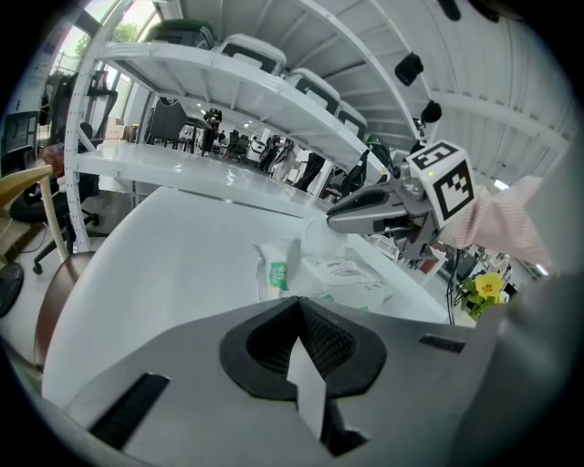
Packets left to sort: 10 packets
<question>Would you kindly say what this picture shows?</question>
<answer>A fisheye view from a gripper shows a white table with a few pale items on it, a second gripper reaching in, and white shelving behind.</answer>
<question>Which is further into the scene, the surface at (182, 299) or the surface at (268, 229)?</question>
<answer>surface at (268, 229)</answer>
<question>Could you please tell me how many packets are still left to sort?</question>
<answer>10 packets</answer>
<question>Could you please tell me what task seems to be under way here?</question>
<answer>Handling a white cup-like item with grippers</answer>
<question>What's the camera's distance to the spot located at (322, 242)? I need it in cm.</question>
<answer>19.4</answer>
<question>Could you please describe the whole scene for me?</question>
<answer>A dark-tipped gripper points over a white table holding a white cup-like item and some plastic packets, one with green printing. Another gripper with black-and-white square markers reaches in from the right. Behind the table are white shelves with bins on top, chairs to the left and a yellow flower to the right, all under a pale, ribbed ceiling.</answer>
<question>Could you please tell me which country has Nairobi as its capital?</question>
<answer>Kenya</answer>
